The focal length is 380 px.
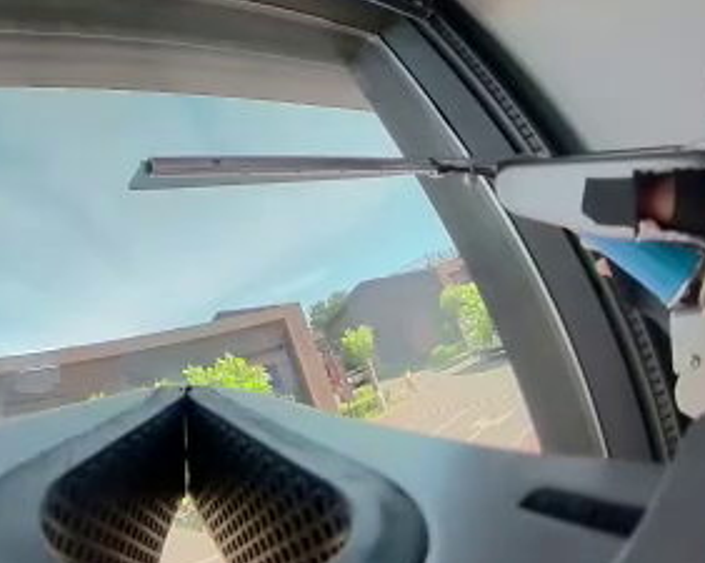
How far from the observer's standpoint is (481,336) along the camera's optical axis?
561mm

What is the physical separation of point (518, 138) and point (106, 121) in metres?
0.495

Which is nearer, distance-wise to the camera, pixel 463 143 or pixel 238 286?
pixel 238 286

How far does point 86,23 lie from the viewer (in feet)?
0.917

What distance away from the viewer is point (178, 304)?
319 mm

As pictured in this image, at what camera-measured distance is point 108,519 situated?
0.068 metres

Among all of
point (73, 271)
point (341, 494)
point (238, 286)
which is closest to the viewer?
point (341, 494)

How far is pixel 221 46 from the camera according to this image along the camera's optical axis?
416 mm

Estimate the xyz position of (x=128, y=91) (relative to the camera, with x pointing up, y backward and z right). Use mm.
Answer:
(206, -322, -228)

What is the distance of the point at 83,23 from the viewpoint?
277mm

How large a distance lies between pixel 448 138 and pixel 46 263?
0.527 meters

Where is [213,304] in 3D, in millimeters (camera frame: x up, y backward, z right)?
(-24, -340, -125)

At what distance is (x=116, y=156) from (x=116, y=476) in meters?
0.336

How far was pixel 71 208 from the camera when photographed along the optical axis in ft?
0.871

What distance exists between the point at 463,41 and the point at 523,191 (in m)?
0.442

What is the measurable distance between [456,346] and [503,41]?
0.419m

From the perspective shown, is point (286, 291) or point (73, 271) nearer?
point (73, 271)

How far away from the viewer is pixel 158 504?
9.0cm

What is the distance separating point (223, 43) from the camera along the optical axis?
1.368 ft

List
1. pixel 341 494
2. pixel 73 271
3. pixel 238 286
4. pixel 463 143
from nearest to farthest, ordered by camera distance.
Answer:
pixel 341 494 < pixel 73 271 < pixel 238 286 < pixel 463 143

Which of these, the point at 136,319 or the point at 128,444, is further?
the point at 136,319

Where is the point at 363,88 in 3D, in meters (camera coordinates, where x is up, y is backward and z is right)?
(0.312, -0.601, 0.036)

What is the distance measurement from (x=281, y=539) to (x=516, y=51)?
0.614 m
